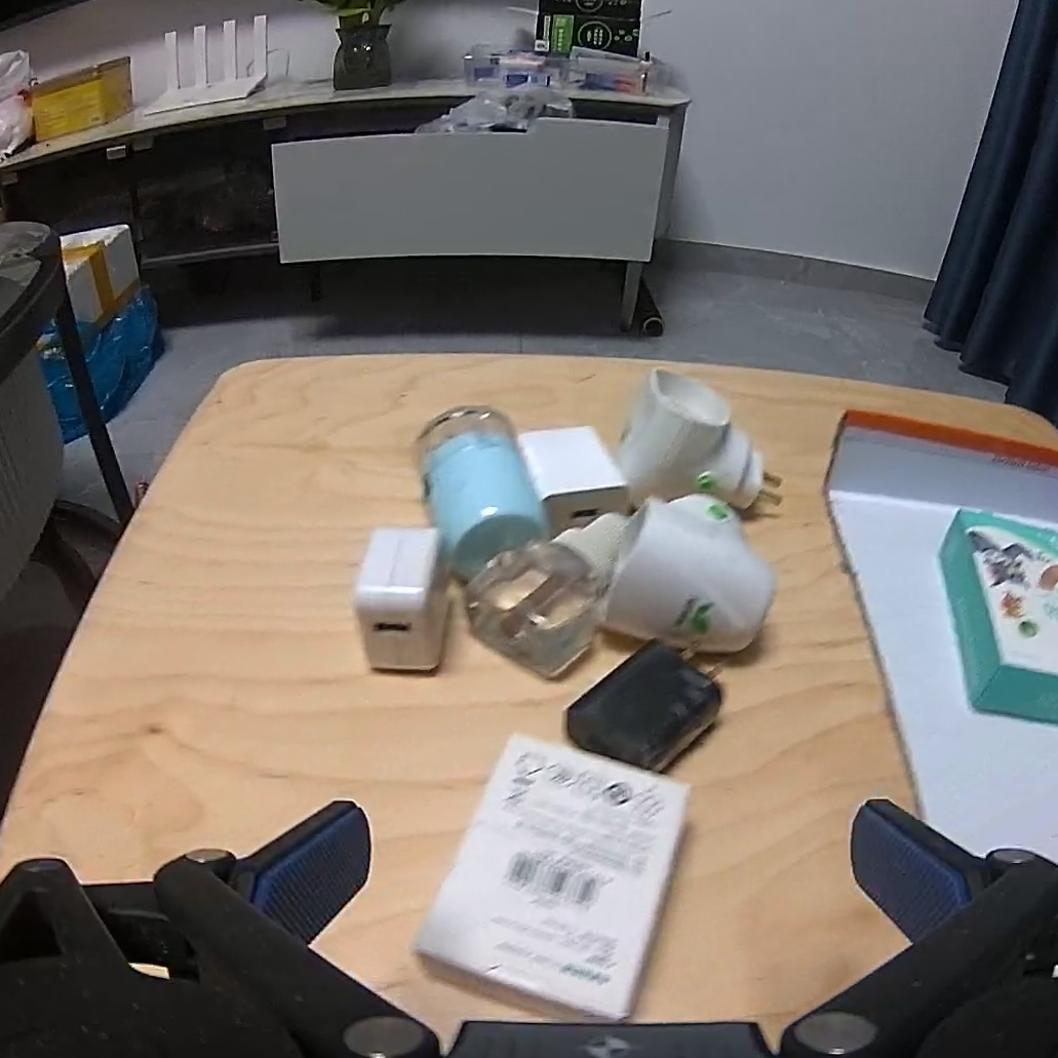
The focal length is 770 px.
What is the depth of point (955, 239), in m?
1.38
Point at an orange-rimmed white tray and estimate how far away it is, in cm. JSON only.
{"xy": [1007, 787], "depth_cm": 26.4}
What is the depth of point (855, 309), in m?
1.56
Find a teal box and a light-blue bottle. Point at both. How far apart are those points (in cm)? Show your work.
Teal box: at (1033, 618), depth ≈ 28.3 cm
Light-blue bottle: at (480, 488), depth ≈ 28.8 cm
Difference in the image plane ≈ 23.0 cm
Depth difference = 28.8 - 28.3 = 0.5 cm
Distance = √(difference in the image plane² + depth difference²) = √(23.0² + 0.5²) = 23.0 cm
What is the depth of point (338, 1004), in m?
0.07
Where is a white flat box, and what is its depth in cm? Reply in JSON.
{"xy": [560, 876], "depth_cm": 19.9}
